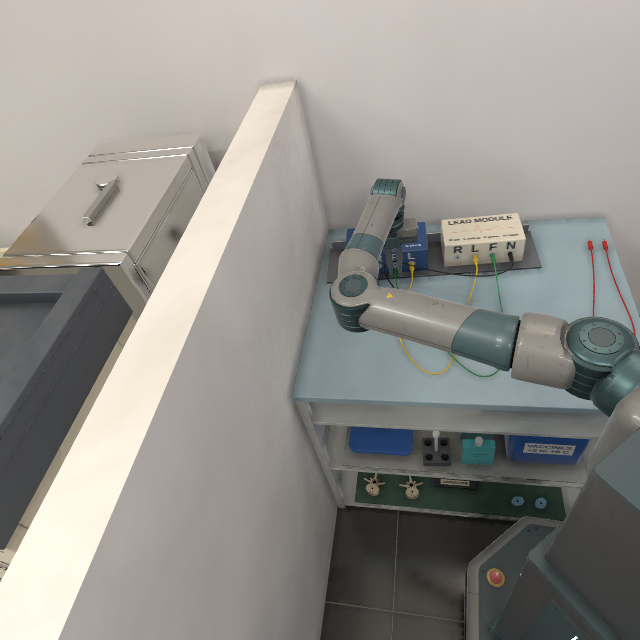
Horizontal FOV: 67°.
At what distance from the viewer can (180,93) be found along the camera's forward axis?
4.498 feet

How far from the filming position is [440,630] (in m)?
1.51

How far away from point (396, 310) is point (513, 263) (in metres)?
0.66

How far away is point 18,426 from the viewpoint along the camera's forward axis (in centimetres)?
70.6

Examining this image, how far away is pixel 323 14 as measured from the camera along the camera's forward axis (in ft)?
3.81

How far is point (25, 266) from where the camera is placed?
1069 mm

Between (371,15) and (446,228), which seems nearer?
(371,15)

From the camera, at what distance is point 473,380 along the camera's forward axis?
116.2 centimetres

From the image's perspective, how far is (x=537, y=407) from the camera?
1.09m

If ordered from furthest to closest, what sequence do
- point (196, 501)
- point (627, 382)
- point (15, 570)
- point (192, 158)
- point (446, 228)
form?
point (446, 228) > point (192, 158) > point (196, 501) > point (627, 382) > point (15, 570)

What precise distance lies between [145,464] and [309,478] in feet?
2.85

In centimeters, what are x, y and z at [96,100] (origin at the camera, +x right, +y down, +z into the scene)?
(-66.7, -65.5, 142.9)

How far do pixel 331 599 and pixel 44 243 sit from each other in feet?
4.62

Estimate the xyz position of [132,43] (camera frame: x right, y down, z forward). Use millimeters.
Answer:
(-503, -742, 1285)

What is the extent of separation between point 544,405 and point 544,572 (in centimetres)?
41.7

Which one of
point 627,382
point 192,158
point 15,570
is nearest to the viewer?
point 15,570

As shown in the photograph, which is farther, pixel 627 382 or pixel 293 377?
pixel 293 377

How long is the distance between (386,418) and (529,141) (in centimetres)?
85.6

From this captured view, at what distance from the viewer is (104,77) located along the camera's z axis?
1.37 meters

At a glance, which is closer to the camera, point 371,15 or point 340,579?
point 371,15

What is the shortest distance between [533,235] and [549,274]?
172 millimetres

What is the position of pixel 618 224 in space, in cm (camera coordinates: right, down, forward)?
(91.6, -29.3, 147.0)

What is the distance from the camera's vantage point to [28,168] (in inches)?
65.62
